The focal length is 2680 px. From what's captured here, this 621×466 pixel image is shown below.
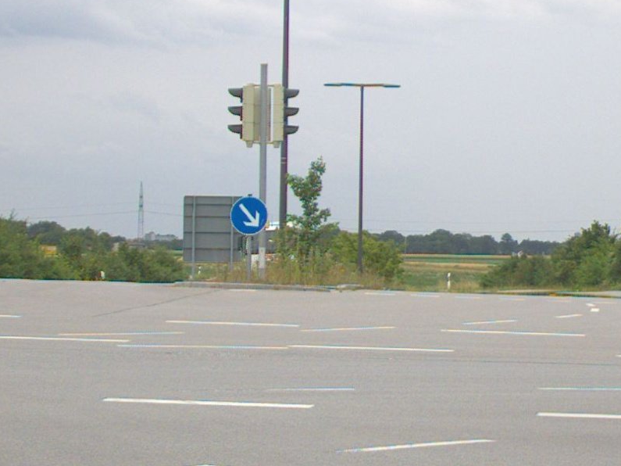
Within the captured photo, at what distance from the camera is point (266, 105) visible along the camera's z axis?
43.8 metres

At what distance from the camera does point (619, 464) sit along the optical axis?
15.0 meters

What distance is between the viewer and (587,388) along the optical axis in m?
20.1

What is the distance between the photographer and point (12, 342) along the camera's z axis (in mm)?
23916

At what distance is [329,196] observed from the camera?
48.2m

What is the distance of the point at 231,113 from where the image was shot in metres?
41.5

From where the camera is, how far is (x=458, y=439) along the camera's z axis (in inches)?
632

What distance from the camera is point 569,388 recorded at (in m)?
20.0
